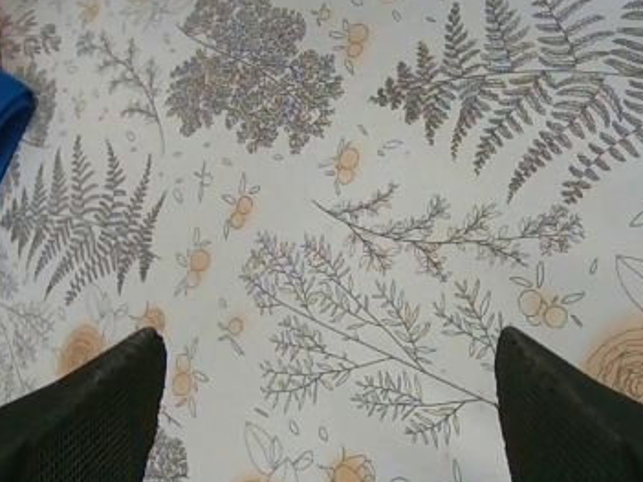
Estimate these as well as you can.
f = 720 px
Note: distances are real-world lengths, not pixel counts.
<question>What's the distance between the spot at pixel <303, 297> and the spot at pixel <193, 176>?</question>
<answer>approximately 0.100 meters</answer>
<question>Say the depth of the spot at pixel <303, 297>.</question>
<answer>approximately 0.315 meters</answer>
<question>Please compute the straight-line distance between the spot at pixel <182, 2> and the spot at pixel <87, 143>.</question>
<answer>approximately 0.101 meters</answer>
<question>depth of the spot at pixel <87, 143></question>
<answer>approximately 0.434 meters</answer>
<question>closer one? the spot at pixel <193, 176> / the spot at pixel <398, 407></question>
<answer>the spot at pixel <398, 407></answer>
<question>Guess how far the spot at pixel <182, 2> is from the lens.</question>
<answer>approximately 0.410 meters</answer>
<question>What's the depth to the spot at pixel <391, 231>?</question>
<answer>approximately 0.297 meters</answer>
